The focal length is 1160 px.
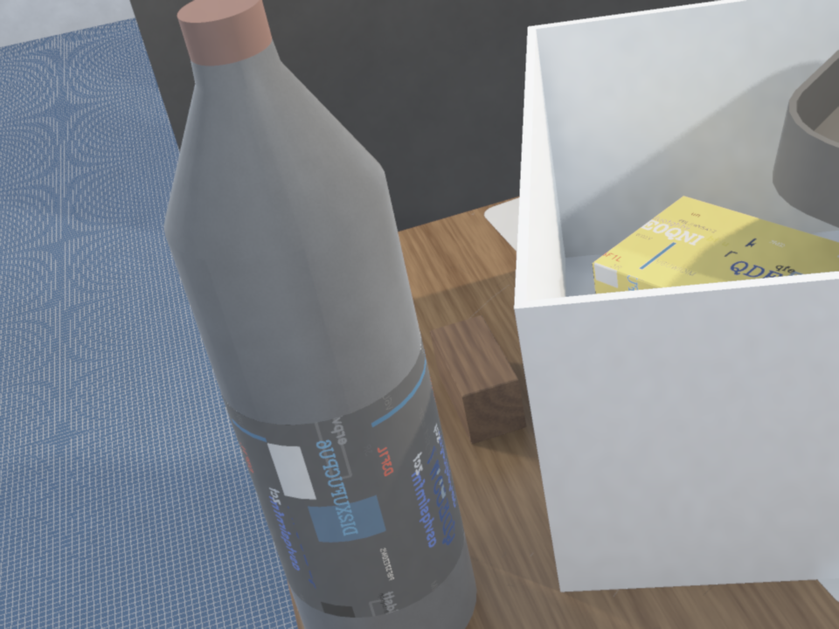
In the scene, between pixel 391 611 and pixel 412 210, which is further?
pixel 412 210

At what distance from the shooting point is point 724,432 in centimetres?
49.9

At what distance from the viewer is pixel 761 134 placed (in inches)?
28.99

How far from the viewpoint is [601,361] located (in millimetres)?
483

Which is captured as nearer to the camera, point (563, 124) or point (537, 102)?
point (537, 102)

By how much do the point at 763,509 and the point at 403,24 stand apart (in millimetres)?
688

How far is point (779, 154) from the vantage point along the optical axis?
0.579 m

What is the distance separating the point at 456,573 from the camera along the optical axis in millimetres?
542

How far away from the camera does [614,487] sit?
52.3 centimetres

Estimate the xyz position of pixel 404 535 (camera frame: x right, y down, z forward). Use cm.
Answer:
(-0.7, 9.6, 50.4)

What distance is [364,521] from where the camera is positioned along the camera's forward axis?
491mm

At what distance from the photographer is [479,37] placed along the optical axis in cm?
111.1

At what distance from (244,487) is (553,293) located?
1.260m

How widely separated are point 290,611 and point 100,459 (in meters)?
0.527

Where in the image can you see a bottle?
[314, 337]

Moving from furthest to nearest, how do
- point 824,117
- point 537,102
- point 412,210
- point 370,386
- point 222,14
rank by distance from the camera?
point 412,210 → point 537,102 → point 824,117 → point 370,386 → point 222,14

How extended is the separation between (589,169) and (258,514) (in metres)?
1.141

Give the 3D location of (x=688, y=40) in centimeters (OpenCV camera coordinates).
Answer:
(16.3, -16.6, 70.5)
